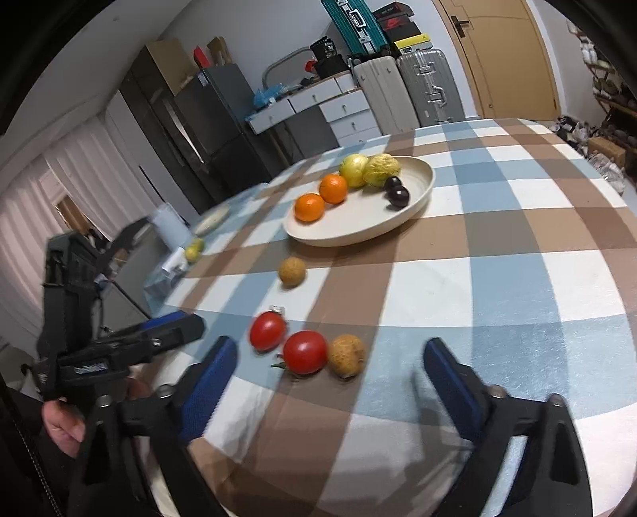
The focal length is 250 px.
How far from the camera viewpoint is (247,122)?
189.7 centimetres

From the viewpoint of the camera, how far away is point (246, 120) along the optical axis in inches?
73.86

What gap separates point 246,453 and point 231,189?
2.864 meters

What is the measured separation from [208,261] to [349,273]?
1.054ft

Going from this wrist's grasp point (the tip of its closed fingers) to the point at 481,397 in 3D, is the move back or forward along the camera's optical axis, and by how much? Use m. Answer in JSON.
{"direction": "back", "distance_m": 0.066}

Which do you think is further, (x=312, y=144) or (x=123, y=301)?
(x=312, y=144)

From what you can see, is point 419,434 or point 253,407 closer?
point 419,434

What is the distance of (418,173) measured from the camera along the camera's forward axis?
294mm

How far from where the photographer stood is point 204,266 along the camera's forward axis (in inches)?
16.85

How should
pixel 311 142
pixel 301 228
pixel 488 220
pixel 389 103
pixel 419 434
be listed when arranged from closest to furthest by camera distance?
pixel 419 434
pixel 488 220
pixel 301 228
pixel 389 103
pixel 311 142

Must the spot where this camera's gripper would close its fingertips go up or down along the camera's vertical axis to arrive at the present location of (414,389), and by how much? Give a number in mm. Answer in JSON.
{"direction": "down", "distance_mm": 33}

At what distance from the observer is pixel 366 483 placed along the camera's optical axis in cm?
9.7

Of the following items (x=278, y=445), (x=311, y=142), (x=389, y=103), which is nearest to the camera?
(x=278, y=445)

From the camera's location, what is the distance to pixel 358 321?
186 millimetres

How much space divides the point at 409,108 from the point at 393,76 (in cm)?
30.6

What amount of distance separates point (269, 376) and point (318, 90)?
6.906 feet

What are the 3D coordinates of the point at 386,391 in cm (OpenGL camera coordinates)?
(3.5, -7.2, -13.7)

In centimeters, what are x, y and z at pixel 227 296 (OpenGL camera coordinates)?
(-13.5, -2.9, -30.1)

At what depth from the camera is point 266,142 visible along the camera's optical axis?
2.165m

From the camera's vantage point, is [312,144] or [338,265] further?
[312,144]

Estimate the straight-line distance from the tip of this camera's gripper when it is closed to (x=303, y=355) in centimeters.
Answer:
3.6

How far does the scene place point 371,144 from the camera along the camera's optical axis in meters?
0.539

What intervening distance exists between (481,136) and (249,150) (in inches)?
87.90

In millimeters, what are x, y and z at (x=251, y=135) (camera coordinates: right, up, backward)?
(-762, 1348, -1990)

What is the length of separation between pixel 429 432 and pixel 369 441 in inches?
1.39

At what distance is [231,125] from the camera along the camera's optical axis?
185.4 centimetres

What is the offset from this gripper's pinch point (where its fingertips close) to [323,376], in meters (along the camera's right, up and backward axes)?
(-0.006, -0.036, -0.034)
